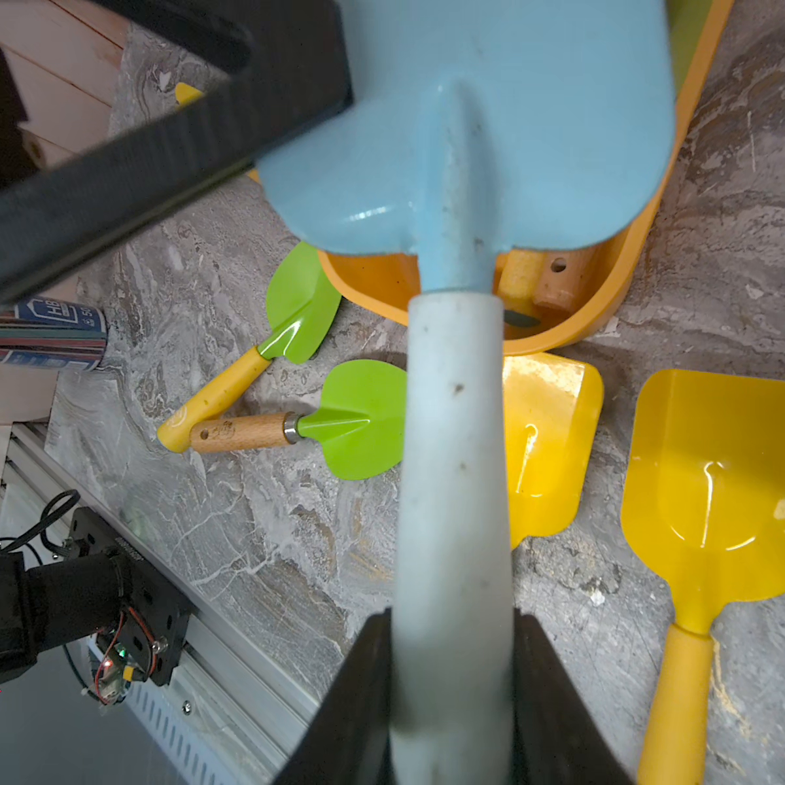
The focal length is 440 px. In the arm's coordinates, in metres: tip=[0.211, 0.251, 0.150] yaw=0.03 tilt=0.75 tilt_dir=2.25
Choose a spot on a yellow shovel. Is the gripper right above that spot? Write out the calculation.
Yellow shovel: at (731, 437)
Where the gripper would land: (597, 526)
Error right in the picture ≈ 0.058 m
Error up in the picture ≈ 0.041 m
Picture right, in the arm's axes = (cos(yaw), sin(yaw)) = (cos(0.03), sin(0.03)) = (1.000, 0.030)
Picture up, in the arm's axes = (-sin(yaw), cos(yaw)) = (-0.030, 1.000)
Move = error right · picture right + error up · picture up = 0.058 · (1.000, 0.030) + 0.041 · (-0.030, 1.000) = (0.057, 0.043) m
New position = tip + move = (0.211, 0.251) + (0.057, 0.043) = (0.268, 0.294) m
Length of the move = √(0.057² + 0.043²) = 0.071 m
Lined up (within 0.02 m)? 0.071 ≥ 0.02, so no
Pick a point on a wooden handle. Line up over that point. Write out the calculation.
Wooden handle: at (255, 432)
Where the gripper would land: (597, 526)
Error right in the picture ≈ -0.221 m
Error up in the picture ≈ 0.044 m
Picture right, in the arm's axes = (cos(yaw), sin(yaw)) = (cos(0.03), sin(0.03)) = (1.000, 0.030)
Picture up, in the arm's axes = (-sin(yaw), cos(yaw)) = (-0.030, 1.000)
Move = error right · picture right + error up · picture up = -0.221 · (1.000, 0.030) + 0.044 · (-0.030, 1.000) = (-0.222, 0.037) m
New position = tip + move = (0.211, 0.251) + (-0.222, 0.037) = (-0.011, 0.288) m
Length of the move = √((-0.222)² + 0.037²) = 0.225 m
Lined up to begin with (within 0.02 m)? 0.225 ≥ 0.02, so no
